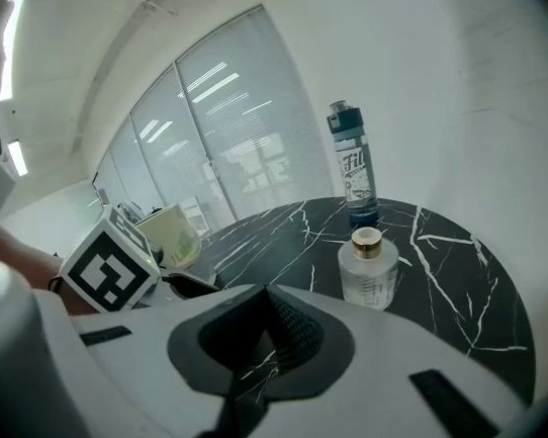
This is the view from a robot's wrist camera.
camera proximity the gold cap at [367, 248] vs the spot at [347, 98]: The gold cap at [367, 248].
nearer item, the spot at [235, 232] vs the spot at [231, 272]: The spot at [231, 272].
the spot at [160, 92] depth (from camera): 117 centimeters.
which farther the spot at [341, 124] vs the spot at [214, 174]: The spot at [214, 174].
